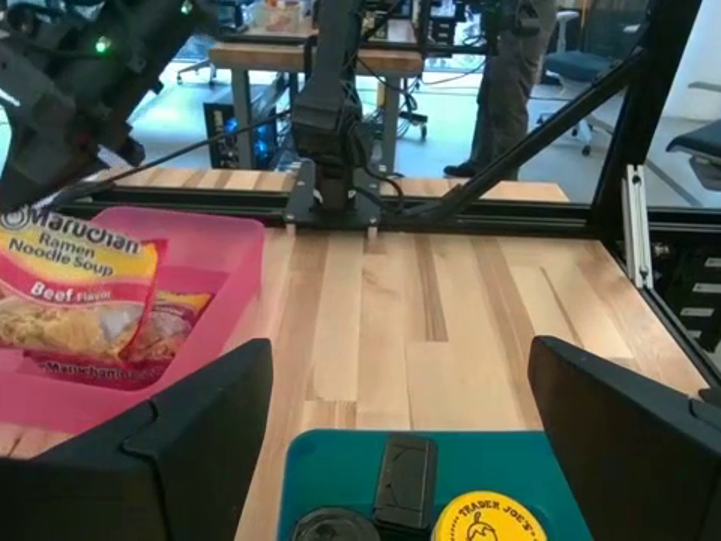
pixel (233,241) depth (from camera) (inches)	19.5
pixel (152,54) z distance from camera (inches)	13.6
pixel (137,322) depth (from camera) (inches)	14.4
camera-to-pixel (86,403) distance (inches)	13.1
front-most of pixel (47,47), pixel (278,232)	pixel (47,47)
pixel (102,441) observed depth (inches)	2.4
